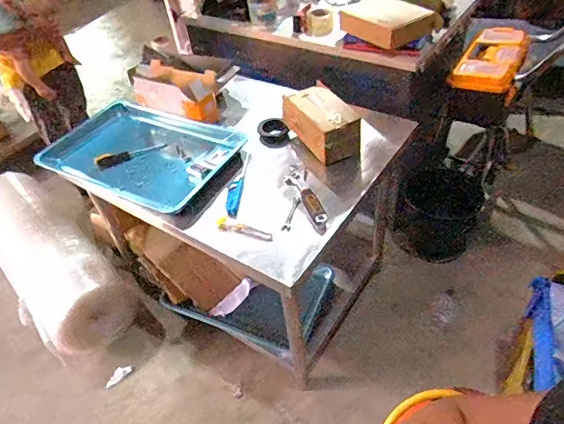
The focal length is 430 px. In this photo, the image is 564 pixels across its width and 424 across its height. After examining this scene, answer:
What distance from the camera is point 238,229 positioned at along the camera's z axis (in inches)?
43.59

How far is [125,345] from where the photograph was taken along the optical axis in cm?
167.3

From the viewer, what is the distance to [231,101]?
1.616m

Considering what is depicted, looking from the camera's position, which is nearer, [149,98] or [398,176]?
[149,98]

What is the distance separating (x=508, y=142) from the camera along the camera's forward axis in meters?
2.035

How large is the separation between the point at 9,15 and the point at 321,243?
4.896ft

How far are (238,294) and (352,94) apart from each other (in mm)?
900

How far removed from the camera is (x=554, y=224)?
197.1 centimetres

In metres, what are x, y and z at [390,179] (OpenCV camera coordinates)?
(0.457, -0.136, 1.806)

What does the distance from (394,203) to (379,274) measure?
11.66 inches

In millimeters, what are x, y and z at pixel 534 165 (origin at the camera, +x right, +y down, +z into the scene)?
(1091, -199, 1853)

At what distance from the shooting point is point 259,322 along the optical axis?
1.535 metres

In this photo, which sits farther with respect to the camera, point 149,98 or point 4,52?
point 4,52

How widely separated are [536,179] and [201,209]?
62.26 inches

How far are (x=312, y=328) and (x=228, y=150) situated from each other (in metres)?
0.726

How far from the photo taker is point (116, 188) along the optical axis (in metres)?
1.278

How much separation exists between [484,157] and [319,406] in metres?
1.299

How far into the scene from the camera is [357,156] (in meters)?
1.234

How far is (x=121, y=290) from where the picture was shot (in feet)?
5.499

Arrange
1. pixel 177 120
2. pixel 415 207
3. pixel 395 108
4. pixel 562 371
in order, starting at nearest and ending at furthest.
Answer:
pixel 562 371, pixel 177 120, pixel 395 108, pixel 415 207

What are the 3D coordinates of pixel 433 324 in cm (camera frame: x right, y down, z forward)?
(58.3, 42.9, 164.9)

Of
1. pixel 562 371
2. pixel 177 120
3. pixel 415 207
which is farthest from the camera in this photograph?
pixel 415 207

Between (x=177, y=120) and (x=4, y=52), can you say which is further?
(x=4, y=52)
